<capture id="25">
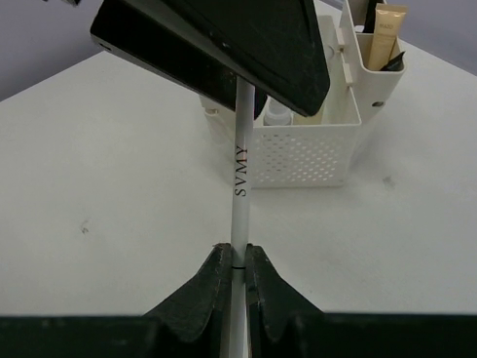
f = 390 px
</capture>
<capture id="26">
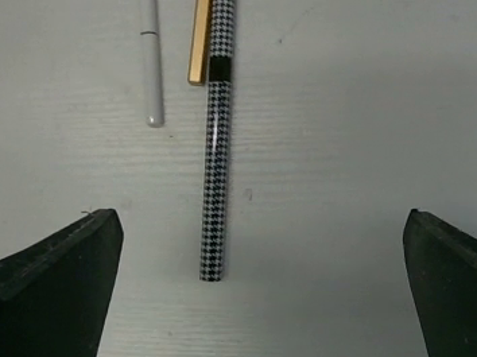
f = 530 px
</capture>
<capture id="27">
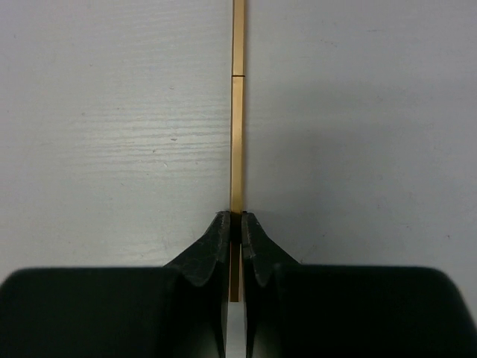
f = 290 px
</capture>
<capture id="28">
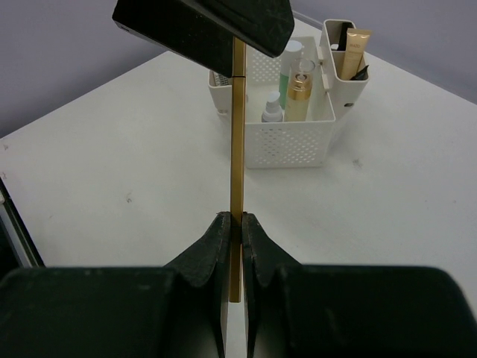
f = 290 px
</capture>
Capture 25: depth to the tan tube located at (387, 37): 15 inches.
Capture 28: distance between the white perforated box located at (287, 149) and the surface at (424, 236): 8 inches.
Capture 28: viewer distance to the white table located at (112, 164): 19 inches.
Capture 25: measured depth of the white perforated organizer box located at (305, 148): 16 inches.
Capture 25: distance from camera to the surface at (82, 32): 25 inches.
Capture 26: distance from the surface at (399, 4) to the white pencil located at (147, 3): 4 inches.
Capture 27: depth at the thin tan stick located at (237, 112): 6 inches.
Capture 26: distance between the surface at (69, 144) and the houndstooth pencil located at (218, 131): 3 inches.
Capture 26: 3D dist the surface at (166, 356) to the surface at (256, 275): 2 inches.
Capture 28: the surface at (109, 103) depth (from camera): 23 inches.
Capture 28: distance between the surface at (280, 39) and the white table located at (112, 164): 18 inches.
